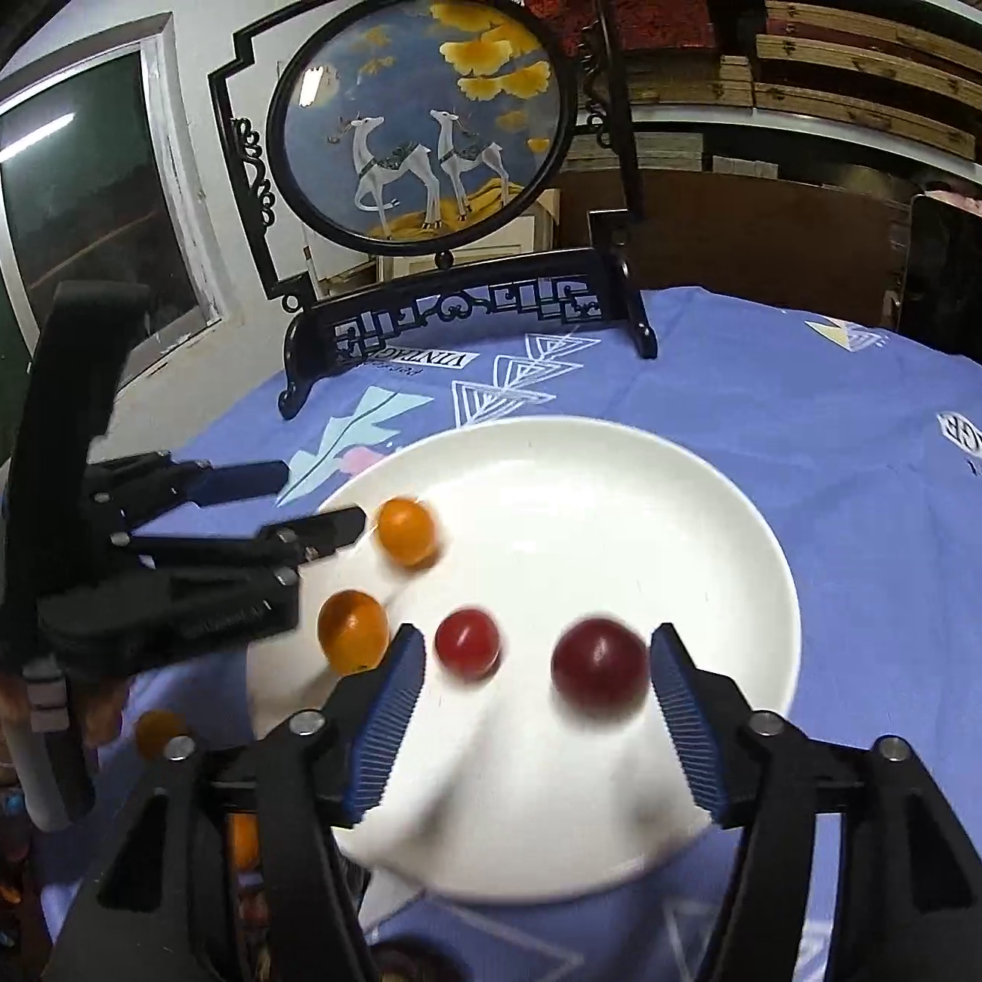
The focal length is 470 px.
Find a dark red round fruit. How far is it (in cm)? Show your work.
Pixel: (467, 639)
Opposite edges: (445, 619), (493, 667)
Span in the image = sqrt((493 - 445)^2 + (667 - 619)^2) = 68 px
Actual span ≈ 2.9 cm
Distance = focal length * actual span / span in the image = 470 * 2.9 / 68 = 20.0 cm
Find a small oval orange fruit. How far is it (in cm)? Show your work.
Pixel: (404, 523)
Opposite edges: (390, 499), (422, 563)
Span in the image = sqrt((422 - 390)^2 + (563 - 499)^2) = 72 px
Actual span ≈ 3.7 cm
Distance = focal length * actual span / span in the image = 470 * 3.7 / 72 = 24.2 cm
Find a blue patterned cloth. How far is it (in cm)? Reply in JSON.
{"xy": [903, 424], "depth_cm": 28.1}
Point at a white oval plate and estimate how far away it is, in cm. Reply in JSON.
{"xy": [563, 520], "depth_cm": 26.0}
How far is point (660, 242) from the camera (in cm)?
96.0
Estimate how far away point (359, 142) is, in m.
0.313
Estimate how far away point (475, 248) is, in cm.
114.7
